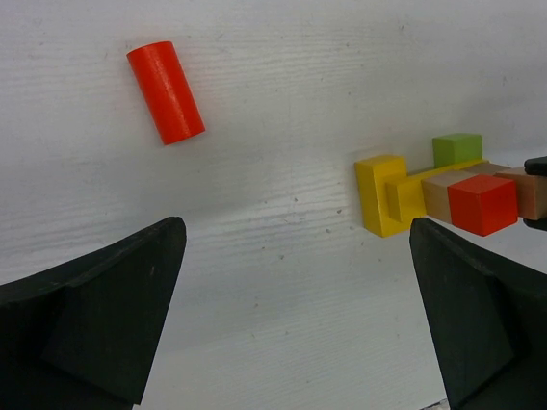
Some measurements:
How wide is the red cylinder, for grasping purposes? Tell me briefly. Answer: Close to 2.3 cm.
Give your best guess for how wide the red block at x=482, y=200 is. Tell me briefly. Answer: 3.6 cm or so.
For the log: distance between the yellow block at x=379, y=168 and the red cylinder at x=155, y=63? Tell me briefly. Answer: Looks like 14.4 cm.
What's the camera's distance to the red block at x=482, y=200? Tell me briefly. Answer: Close to 19.9 cm.
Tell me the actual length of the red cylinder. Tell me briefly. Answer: 5.0 cm or so.
